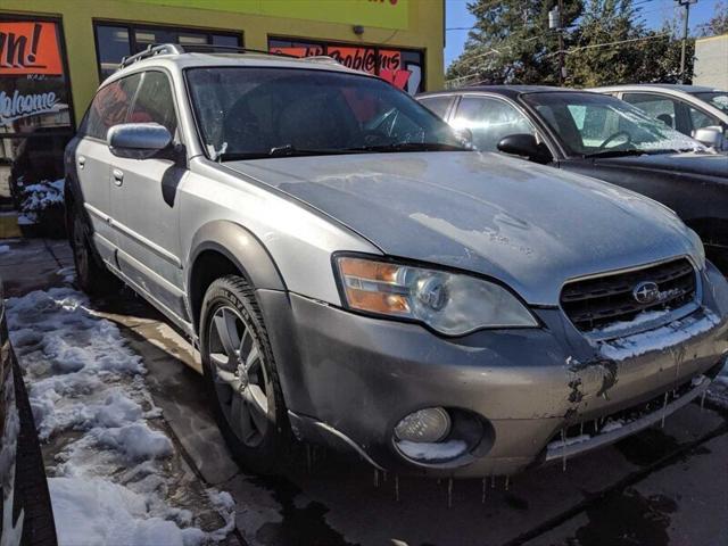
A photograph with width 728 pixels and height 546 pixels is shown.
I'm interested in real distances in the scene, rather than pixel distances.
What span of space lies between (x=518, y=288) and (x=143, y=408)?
1.97 meters

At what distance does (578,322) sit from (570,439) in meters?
0.37

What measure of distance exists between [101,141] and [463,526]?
3423 mm

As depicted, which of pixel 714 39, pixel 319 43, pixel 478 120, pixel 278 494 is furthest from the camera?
pixel 714 39

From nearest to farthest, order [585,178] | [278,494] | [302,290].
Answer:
[302,290] → [278,494] → [585,178]

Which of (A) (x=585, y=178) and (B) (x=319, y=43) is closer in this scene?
(A) (x=585, y=178)

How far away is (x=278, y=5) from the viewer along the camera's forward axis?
927 centimetres

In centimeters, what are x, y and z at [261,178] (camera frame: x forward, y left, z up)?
(235, 40, 37)

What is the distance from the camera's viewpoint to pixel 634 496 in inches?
88.1

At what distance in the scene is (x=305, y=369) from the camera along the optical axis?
74.4 inches

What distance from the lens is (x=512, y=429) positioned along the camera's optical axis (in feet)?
5.69

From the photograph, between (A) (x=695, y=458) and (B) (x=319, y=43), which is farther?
(B) (x=319, y=43)

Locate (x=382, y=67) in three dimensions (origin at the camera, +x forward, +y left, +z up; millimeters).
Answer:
(10812, -339, 3703)

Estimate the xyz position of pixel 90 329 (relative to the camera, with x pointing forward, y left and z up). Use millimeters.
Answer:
(3963, 1808, -372)

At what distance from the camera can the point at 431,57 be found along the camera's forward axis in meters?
11.3

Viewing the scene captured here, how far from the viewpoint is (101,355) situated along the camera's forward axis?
11.5ft

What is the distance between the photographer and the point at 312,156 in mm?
2783

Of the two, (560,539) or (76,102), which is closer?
(560,539)

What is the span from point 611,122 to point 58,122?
271 inches

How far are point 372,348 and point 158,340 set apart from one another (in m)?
2.48

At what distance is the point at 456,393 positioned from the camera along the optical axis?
1.68 meters

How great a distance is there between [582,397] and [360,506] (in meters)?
0.93

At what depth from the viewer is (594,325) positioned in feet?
6.29
